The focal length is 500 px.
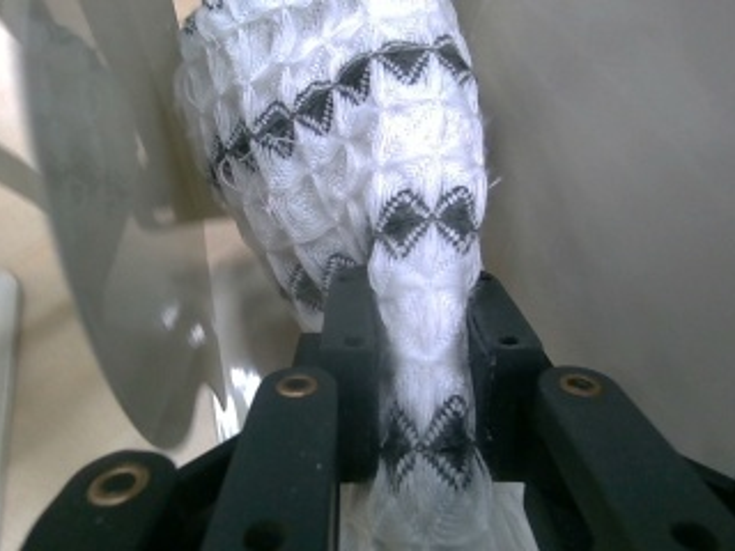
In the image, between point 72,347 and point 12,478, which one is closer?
point 12,478

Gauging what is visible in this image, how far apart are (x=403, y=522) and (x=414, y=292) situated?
0.037m

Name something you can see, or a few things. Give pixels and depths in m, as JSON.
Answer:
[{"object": "white knitted sock", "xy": [359, 138], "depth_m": 0.090}]

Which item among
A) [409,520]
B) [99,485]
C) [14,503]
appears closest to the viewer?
[99,485]

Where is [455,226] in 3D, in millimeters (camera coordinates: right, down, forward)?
(15, -9, 87)

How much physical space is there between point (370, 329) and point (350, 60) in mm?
49

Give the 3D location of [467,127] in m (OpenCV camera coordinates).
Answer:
(0.018, -0.027, 0.090)

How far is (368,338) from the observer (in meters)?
0.078

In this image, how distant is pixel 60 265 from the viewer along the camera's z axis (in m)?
0.203

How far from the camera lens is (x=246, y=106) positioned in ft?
0.321

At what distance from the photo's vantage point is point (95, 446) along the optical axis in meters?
0.171

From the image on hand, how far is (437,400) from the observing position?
0.267 feet

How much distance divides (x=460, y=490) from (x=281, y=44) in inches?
3.41

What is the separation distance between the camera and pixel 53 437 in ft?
0.561

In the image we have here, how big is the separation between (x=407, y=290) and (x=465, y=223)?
0.016 meters

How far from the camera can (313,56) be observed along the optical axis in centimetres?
9.3

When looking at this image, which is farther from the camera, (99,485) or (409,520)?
(409,520)

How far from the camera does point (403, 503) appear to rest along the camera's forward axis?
8.0 cm
